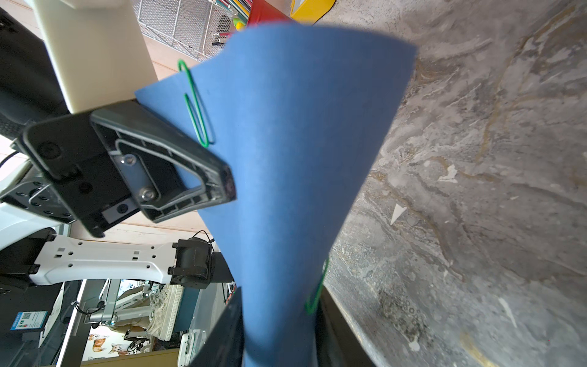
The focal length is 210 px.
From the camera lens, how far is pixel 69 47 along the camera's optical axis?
10.0 cm

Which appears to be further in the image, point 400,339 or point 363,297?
point 363,297

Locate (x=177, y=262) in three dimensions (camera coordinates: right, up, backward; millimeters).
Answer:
(-196, -144, -387)

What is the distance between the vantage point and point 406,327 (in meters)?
0.165

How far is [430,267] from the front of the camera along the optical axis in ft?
0.518

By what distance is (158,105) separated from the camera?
92mm

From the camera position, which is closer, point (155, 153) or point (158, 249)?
point (155, 153)

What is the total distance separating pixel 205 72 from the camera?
6.7 centimetres

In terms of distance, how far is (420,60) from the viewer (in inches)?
7.75

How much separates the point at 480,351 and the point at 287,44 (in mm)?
194

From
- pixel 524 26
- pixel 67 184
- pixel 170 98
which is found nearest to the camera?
pixel 170 98

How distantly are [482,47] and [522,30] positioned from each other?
20 mm

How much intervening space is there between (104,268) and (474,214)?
1.589 feet

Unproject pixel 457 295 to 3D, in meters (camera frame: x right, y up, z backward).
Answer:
(0.121, -0.074, -0.141)

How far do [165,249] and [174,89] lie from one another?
39.3cm

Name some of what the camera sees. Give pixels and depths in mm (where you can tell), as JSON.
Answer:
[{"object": "green paperclip", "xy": [197, 105], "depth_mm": 74}, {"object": "bent sheet", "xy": [285, 143]}]

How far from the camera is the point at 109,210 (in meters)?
0.123

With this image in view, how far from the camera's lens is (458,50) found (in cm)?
16.9
